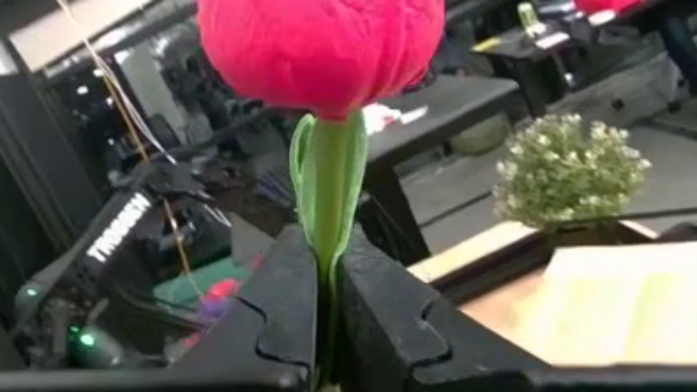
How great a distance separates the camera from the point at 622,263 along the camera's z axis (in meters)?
0.588

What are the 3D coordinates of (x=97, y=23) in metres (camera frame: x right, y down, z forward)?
(-1.464, -1.005, 3.109)

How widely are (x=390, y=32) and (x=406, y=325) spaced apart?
41mm

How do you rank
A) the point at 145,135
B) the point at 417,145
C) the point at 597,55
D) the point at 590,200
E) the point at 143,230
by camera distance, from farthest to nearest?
the point at 597,55
the point at 145,135
the point at 417,145
the point at 590,200
the point at 143,230

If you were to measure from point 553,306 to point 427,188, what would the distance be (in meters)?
3.088

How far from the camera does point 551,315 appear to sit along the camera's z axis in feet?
1.836

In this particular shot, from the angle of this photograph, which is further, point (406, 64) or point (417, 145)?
point (417, 145)

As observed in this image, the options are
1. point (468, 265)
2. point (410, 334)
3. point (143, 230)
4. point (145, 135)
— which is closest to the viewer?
point (410, 334)

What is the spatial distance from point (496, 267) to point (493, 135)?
2.908 meters

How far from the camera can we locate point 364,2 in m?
0.080

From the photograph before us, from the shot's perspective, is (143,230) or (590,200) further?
(590,200)

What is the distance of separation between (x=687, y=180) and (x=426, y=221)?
3.903 feet

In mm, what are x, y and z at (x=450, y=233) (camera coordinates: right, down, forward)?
(496, 181, 2959)

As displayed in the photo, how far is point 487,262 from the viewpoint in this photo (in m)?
0.947

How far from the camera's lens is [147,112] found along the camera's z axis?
3466mm

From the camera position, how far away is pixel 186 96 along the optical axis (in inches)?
138.54

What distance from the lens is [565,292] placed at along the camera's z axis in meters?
0.583

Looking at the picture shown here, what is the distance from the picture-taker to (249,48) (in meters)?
0.081

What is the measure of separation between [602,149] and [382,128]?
2.466 ft

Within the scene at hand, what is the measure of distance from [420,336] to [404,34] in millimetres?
43

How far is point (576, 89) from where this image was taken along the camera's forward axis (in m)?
3.674

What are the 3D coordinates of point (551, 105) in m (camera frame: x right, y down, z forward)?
(1.237, -0.571, 3.673)

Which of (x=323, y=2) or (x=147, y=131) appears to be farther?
(x=147, y=131)
